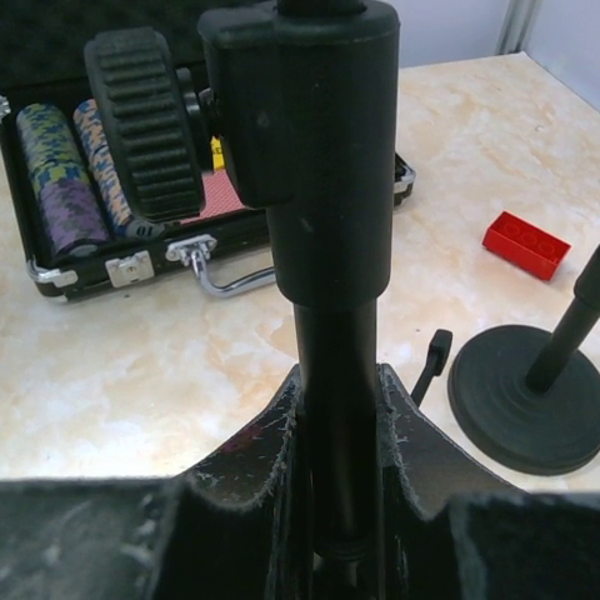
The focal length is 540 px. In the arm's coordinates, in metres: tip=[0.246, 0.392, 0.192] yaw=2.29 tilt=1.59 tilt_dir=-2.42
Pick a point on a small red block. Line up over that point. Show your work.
Small red block: pixel (524, 244)
Where the gripper would land: (309, 568)
Error right in the picture ≈ 0.159 m
Error up in the picture ≈ 0.247 m
Picture right, in the arm's axes = (cos(yaw), sin(yaw)) = (cos(2.29), sin(2.29)) = (-0.659, 0.752)
Picture up, in the arm's axes = (-sin(yaw), cos(yaw)) = (-0.752, -0.659)
Move = error right × picture right + error up × picture up = 0.159 × (-0.659, 0.752) + 0.247 × (-0.752, -0.659) = (-0.291, -0.043) m
Target = tip + move = (0.246, 0.392) + (-0.291, -0.043) = (-0.045, 0.349) m
Distance to move = √((-0.291)² + (-0.043)²) = 0.294 m
Already lined up (within 0.02 m)? 0.294 ≥ 0.02, so no
